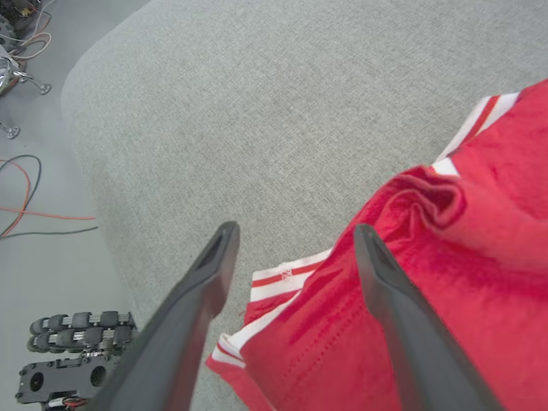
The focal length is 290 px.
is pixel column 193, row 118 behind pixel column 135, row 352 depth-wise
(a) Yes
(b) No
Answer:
a
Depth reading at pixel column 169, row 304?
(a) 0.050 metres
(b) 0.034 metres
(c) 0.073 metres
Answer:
c
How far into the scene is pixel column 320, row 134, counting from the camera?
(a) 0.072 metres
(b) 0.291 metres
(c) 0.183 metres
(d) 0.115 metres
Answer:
c
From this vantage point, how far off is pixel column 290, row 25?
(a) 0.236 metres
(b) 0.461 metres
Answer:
a
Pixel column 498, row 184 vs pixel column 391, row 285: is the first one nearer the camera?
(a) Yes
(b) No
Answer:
b
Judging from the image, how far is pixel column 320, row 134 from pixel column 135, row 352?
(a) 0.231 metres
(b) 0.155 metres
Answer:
b
